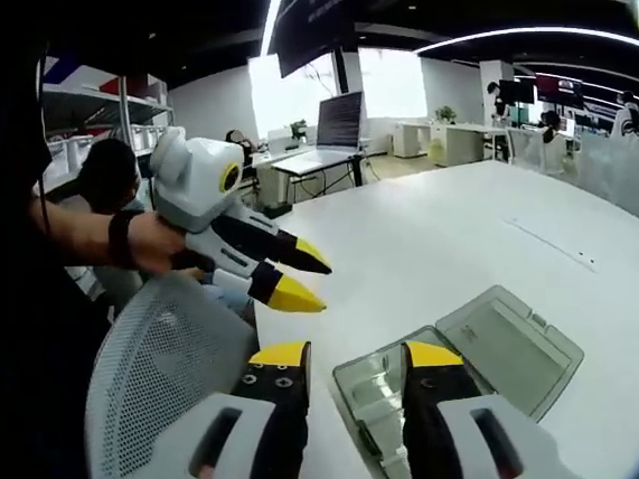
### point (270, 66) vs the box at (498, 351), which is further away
point (270, 66)

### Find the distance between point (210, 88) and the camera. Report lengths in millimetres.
3554 millimetres

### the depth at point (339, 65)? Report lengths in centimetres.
79.4 centimetres

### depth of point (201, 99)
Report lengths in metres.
3.599 metres

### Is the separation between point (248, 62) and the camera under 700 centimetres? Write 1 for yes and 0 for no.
1

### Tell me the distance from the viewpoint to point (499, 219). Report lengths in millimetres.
449 millimetres

